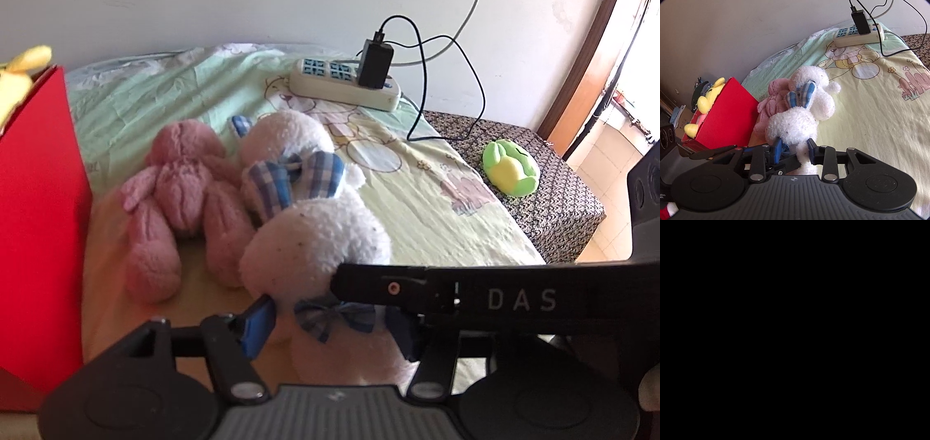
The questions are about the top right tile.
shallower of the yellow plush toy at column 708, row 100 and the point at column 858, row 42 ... the yellow plush toy at column 708, row 100
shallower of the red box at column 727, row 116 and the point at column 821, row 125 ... the point at column 821, row 125
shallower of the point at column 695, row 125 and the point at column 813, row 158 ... the point at column 813, row 158
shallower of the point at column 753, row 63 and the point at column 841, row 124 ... the point at column 841, row 124
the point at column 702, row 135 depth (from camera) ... 20.2 cm
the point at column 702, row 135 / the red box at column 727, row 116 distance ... 8.1 cm
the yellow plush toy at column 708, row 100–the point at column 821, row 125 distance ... 25.7 cm
